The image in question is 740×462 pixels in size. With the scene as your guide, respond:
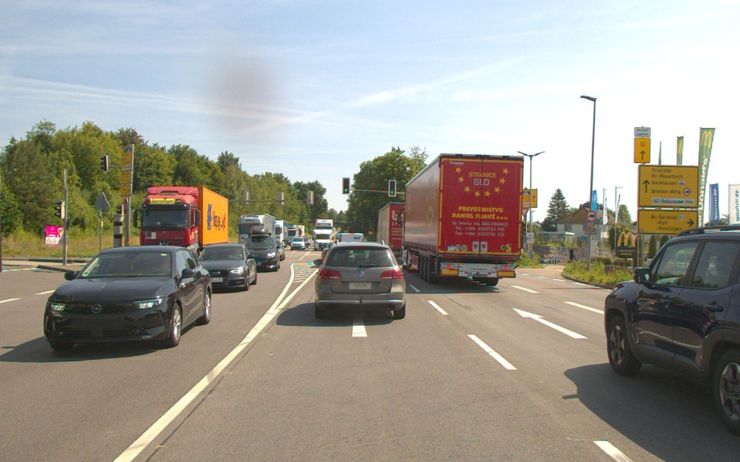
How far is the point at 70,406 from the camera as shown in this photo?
6642 millimetres

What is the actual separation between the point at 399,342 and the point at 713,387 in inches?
197

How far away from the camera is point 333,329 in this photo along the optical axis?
39.6 feet

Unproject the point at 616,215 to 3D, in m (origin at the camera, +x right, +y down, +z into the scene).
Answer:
(25.73, -1.57, 72.81)

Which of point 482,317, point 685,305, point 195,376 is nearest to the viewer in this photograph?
point 685,305

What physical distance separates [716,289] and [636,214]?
66.6 ft

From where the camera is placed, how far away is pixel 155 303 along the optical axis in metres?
10.1

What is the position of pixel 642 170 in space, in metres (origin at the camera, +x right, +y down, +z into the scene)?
(9.97, -2.12, 25.51)

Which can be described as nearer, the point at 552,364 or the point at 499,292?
the point at 552,364

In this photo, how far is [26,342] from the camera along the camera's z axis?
1121 cm

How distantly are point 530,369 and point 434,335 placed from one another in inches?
120

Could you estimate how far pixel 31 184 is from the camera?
58227 millimetres

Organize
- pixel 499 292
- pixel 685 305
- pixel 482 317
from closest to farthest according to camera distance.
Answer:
pixel 685 305 < pixel 482 317 < pixel 499 292

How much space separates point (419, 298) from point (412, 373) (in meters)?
9.96

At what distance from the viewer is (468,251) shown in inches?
827

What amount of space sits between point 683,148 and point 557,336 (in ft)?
134

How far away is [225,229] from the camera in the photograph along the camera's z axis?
44.9 metres

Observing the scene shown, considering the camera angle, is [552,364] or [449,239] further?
[449,239]

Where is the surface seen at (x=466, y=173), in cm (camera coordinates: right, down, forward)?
(292, -166, 2100)

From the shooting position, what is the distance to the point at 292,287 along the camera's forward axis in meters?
22.0

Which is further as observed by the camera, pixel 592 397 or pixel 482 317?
pixel 482 317

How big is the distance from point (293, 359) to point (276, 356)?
1.29ft

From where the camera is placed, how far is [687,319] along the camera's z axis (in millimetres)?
6580
